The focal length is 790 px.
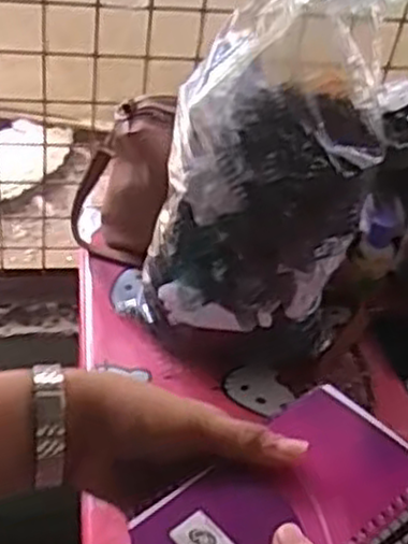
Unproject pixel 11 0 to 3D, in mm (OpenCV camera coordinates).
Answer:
(-197, -274, 821)

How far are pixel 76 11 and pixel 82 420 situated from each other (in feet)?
1.851

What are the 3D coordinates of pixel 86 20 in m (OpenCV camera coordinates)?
(-0.123, -0.260, 0.845)

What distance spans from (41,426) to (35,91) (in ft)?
1.869

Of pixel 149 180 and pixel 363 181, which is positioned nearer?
pixel 363 181

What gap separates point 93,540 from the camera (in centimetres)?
59.3

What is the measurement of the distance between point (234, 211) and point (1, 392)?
312mm

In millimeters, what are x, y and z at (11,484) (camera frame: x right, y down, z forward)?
(-101, 111, 401)

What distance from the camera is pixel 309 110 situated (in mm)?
603

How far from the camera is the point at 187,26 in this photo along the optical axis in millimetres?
863

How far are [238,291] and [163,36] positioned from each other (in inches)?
13.18

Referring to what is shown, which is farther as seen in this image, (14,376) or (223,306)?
(223,306)

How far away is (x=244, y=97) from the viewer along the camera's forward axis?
0.643m

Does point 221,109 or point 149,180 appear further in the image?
point 149,180

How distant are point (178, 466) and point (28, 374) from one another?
91 mm

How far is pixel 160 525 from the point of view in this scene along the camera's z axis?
1.205 feet

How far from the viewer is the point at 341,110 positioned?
25.24 inches

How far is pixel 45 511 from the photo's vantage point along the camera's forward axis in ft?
4.255

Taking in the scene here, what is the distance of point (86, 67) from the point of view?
34.55 inches

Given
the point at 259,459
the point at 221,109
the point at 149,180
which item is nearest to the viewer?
the point at 259,459

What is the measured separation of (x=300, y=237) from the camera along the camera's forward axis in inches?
25.53

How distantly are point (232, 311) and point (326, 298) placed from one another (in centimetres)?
17.1

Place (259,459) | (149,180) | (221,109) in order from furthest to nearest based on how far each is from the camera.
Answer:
(149,180), (221,109), (259,459)
